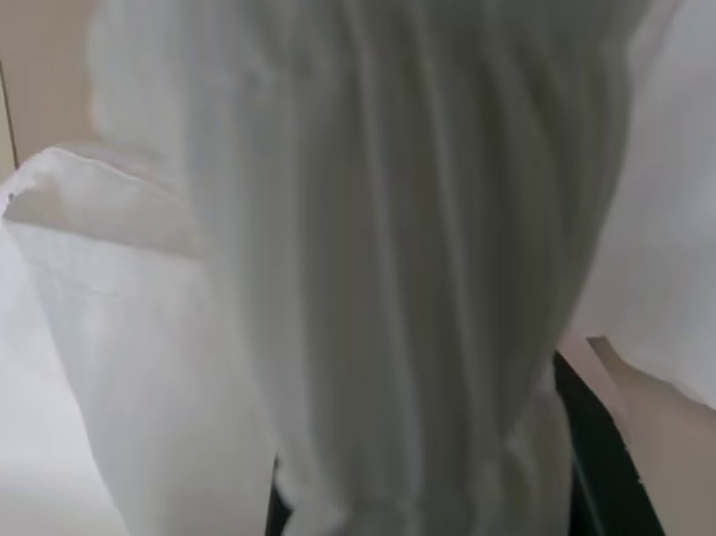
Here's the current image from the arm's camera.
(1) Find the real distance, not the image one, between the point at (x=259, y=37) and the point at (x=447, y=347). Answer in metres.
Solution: About 0.032 m, straight-line.
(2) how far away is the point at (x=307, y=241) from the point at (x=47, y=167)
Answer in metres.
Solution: About 0.115 m, straight-line.
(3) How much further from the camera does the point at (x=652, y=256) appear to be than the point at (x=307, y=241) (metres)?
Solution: The point at (x=652, y=256) is 0.083 m farther back.
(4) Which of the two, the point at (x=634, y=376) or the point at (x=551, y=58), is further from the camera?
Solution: That's the point at (x=634, y=376).
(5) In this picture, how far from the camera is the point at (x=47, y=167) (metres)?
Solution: 0.148 m or so.
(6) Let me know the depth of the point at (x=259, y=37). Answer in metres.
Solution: About 0.058 m from the camera.
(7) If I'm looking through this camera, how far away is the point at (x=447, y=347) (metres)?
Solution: The point at (x=447, y=347) sits about 0.058 m away.
